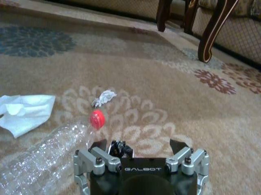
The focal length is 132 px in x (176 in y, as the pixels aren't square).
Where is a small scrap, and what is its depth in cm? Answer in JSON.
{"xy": [103, 98], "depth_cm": 38.2}
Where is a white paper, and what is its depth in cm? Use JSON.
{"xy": [24, 112], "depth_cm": 25.6}
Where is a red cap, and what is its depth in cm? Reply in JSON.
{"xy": [97, 118], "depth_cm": 27.9}
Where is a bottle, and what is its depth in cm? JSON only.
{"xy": [44, 156], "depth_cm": 21.3}
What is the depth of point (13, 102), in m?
0.271
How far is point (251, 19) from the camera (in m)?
1.048
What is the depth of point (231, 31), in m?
1.188
